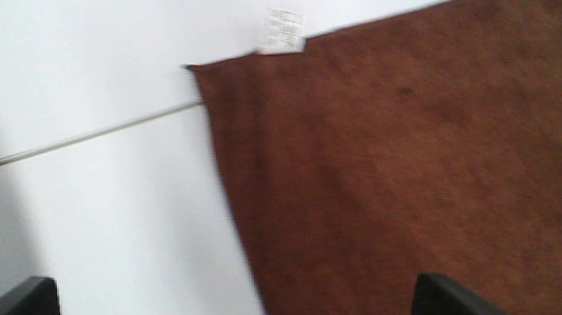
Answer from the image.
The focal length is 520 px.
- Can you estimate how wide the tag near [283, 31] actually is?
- 2.8 centimeters or so.
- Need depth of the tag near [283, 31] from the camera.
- Maybe 36.1 centimeters.
